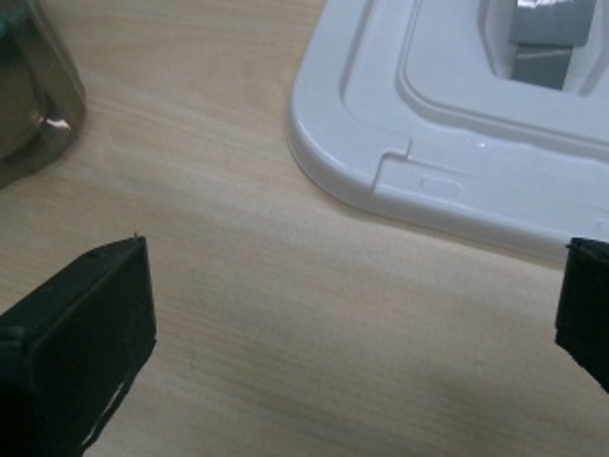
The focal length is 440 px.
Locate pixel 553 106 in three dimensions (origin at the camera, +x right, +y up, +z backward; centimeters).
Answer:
(8.4, 4.1, -14.6)

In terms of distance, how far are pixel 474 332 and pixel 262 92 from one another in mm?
113

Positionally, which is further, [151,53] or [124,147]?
[151,53]

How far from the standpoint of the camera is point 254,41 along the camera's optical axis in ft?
0.597

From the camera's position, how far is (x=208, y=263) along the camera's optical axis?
13.7 centimetres

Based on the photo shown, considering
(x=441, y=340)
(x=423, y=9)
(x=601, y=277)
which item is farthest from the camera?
(x=423, y=9)

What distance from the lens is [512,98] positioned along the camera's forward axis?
14.8cm

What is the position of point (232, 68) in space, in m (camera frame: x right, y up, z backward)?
(-0.029, 0.064, -0.175)

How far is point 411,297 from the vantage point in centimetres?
13.0

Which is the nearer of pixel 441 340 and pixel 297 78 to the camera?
pixel 441 340

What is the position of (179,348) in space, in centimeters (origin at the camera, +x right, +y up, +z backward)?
(-3.5, -3.4, -12.5)

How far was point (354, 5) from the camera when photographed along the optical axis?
0.172 metres

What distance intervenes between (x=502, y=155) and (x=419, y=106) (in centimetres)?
3.2

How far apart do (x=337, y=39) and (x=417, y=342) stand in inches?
4.37

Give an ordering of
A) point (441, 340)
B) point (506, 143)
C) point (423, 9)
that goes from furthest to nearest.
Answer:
point (423, 9)
point (506, 143)
point (441, 340)

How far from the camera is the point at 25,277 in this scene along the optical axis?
0.136m

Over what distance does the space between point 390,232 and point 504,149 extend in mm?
49

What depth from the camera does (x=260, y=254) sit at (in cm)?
13.8

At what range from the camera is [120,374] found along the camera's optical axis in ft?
0.244

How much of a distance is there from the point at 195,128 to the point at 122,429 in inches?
3.93

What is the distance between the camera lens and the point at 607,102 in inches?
5.79

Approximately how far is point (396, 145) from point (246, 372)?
82mm

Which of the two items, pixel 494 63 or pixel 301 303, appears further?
pixel 494 63
